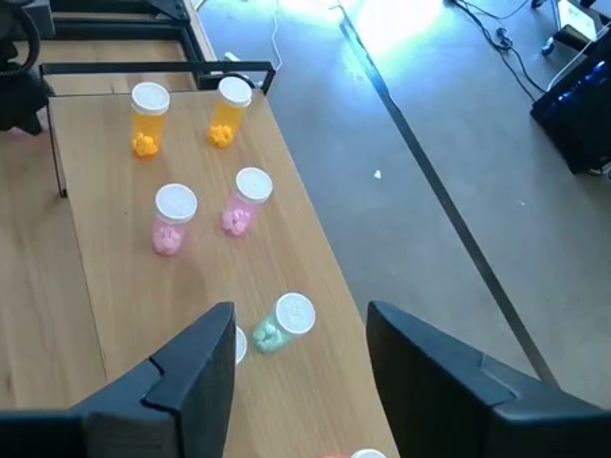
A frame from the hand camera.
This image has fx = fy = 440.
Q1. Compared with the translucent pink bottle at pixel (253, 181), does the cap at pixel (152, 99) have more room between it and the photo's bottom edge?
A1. yes

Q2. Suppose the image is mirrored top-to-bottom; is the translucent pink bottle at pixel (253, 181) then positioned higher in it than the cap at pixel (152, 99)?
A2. yes

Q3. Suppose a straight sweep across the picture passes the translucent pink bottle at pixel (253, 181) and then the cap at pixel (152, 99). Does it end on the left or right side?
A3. left

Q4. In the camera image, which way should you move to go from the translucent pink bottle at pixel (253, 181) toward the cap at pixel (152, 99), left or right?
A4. left

